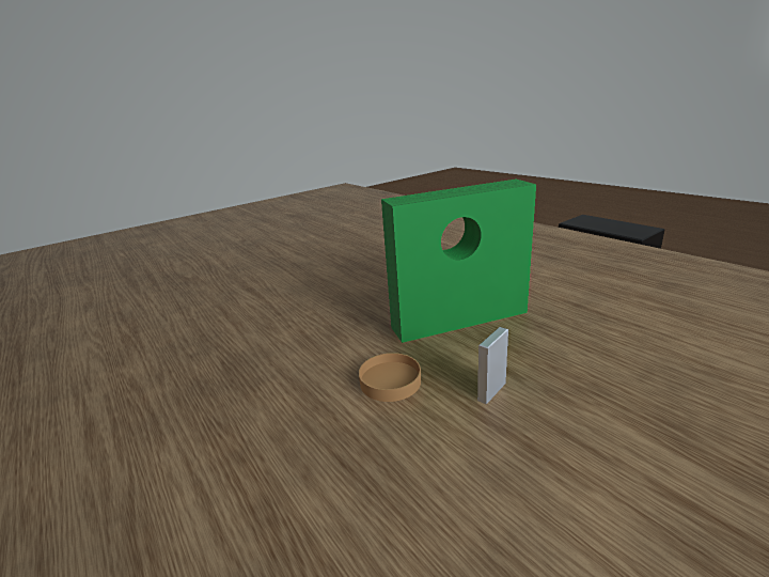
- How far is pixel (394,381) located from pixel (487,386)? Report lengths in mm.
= 93
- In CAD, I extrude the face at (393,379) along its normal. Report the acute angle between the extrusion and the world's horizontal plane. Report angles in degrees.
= 90
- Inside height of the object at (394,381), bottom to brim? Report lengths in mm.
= 11
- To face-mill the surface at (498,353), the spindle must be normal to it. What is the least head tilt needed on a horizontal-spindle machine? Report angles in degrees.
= 0
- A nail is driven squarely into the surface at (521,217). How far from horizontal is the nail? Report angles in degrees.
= 0
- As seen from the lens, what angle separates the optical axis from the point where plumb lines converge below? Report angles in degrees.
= 65
